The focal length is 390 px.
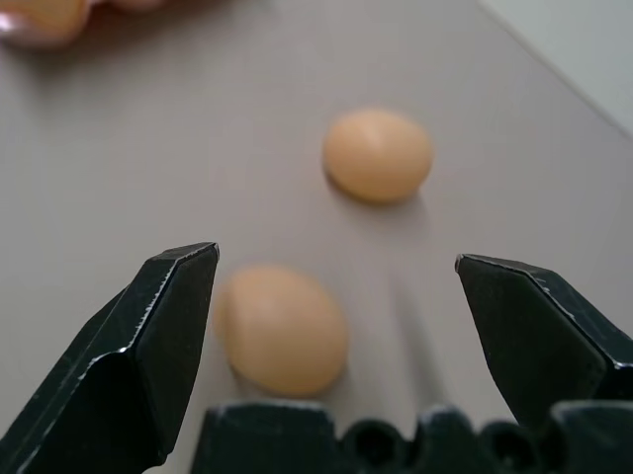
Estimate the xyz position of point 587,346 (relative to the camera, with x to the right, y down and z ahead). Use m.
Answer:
(0.043, 0.017, 0.060)

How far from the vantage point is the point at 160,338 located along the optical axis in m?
0.063

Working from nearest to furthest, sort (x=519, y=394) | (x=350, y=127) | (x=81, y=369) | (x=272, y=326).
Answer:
(x=81, y=369) < (x=519, y=394) < (x=272, y=326) < (x=350, y=127)

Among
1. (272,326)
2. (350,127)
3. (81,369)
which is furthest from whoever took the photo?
(350,127)

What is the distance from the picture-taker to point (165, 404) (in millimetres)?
64

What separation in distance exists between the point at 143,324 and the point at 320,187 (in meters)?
0.128

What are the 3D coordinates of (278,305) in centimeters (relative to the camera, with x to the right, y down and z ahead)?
(-1.0, 2.1, 12.0)

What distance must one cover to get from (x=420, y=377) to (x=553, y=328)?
0.276 ft

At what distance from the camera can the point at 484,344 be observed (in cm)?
8.9

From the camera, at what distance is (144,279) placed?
2.71 inches

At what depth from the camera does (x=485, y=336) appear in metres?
0.088

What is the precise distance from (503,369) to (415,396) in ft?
0.214

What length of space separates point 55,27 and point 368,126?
130 millimetres

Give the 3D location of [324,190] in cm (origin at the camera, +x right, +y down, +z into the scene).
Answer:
(0.6, -2.1, 17.9)

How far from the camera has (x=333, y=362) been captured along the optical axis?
125mm

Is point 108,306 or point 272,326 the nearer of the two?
point 108,306

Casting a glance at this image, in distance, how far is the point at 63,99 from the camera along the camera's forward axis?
0.166m

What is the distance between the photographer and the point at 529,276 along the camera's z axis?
2.86 inches

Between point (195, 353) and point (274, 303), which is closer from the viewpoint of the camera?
point (195, 353)

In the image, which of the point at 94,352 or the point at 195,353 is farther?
the point at 195,353

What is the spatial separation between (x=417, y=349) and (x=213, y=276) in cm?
8.7

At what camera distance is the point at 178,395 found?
70 millimetres
